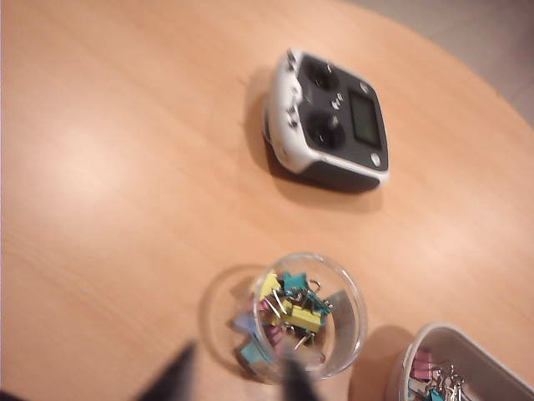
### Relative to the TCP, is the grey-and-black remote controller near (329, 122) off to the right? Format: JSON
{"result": true}

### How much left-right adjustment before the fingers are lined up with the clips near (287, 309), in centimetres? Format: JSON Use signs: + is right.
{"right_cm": 2.0}

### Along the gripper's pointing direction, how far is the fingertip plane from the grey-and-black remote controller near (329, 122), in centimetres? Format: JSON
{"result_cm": 36.1}

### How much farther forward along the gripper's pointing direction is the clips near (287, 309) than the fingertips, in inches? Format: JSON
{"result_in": 7.4}

